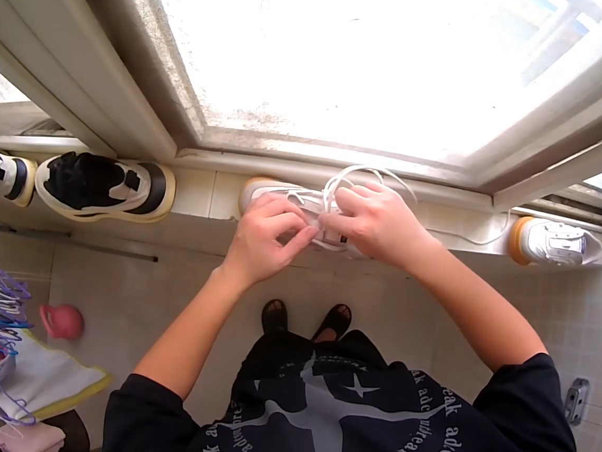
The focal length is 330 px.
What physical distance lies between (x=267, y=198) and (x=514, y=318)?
0.375m

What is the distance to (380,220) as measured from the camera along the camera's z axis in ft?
1.261

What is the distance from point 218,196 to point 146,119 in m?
0.204

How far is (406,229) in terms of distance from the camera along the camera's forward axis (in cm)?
38.6

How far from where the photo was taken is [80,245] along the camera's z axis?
1.752 meters

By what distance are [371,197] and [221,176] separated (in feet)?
0.896

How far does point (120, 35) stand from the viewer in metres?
0.219

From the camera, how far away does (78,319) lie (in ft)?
4.458

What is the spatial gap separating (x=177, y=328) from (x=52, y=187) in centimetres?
34.8

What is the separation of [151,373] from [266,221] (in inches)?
10.30

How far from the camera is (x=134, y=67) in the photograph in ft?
0.888

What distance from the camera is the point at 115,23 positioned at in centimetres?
20.3

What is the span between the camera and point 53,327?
1.244 m

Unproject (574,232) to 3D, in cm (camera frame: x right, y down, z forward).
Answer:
(57.4, 2.3, 49.8)

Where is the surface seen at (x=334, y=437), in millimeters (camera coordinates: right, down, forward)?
(36, 224, 289)

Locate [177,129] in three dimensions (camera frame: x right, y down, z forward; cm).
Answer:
(-17.0, -13.2, 41.2)

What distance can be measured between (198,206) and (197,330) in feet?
0.736

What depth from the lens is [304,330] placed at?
5.186ft
